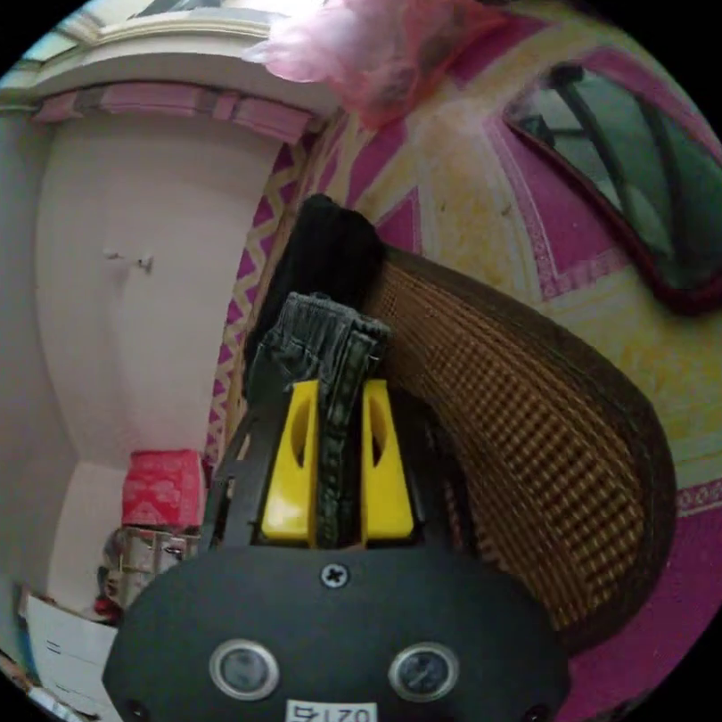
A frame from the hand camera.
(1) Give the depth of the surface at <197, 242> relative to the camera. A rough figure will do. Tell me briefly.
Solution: Depth: 203 cm.
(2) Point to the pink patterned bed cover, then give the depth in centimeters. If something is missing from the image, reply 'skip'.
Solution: <482, 214>, 33 cm
